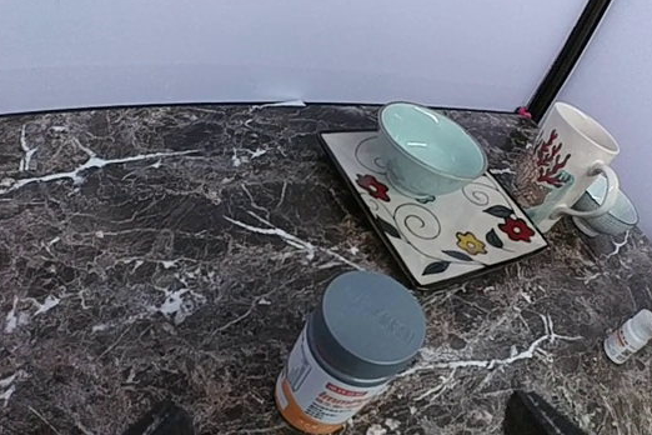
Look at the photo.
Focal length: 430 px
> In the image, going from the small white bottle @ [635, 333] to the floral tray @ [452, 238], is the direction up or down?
Up.
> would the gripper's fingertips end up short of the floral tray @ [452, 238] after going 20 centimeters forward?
Yes.
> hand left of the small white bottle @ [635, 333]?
Yes.
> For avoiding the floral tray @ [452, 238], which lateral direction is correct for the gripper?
Left.
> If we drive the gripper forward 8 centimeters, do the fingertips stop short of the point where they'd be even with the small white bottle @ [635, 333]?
Yes.
